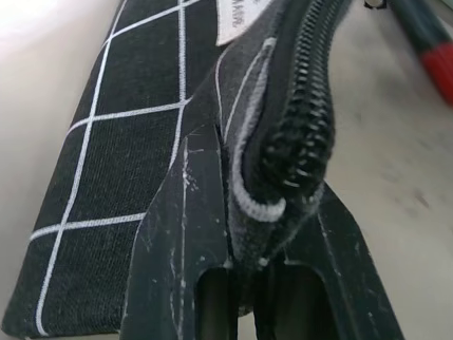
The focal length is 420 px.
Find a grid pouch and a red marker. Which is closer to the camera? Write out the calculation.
Grid pouch: at (172, 92), depth ≈ 13.1 cm
Red marker: at (425, 39), depth ≈ 21.0 cm
Depths: 13.1 < 21.0
Closer to the camera: grid pouch
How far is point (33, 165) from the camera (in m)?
0.148
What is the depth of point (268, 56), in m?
0.068
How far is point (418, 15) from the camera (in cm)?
21.7
